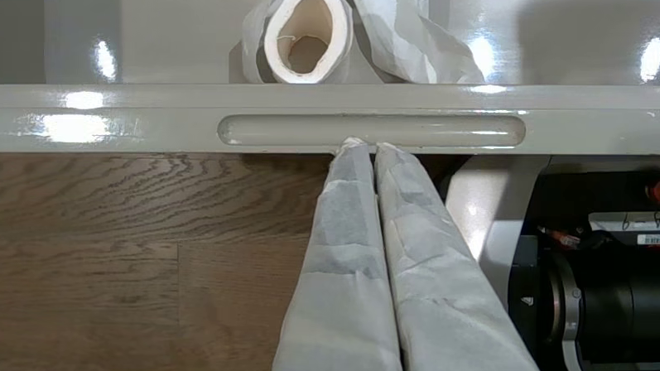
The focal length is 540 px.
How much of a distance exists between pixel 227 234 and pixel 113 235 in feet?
0.585

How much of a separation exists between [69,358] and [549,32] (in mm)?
824

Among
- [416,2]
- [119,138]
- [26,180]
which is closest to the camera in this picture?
[119,138]

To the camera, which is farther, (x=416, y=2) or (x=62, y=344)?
(x=62, y=344)

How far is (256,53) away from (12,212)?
0.682 metres

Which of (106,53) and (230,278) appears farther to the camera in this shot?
(230,278)

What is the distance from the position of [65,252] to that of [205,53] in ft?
1.835

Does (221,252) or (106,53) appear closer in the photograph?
(106,53)

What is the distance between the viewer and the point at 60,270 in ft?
2.733

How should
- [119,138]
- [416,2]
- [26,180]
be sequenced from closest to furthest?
[119,138] < [416,2] < [26,180]

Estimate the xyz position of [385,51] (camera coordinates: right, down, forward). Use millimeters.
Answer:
(41, -99, 398)

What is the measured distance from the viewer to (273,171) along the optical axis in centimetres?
81.9

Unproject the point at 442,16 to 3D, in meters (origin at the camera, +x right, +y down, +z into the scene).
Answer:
(0.089, -0.133, 0.425)

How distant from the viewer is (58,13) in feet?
1.382

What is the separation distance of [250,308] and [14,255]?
0.382 metres

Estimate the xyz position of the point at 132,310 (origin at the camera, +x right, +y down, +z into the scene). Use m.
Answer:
(-0.313, 0.198, 0.837)

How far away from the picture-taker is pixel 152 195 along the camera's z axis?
828 millimetres

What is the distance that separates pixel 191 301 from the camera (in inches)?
32.92

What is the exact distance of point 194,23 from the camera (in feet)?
1.377

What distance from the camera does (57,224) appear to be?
2.718 ft

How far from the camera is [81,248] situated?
831mm

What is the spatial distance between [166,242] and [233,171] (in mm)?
155

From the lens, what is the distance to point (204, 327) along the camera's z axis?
0.838 m
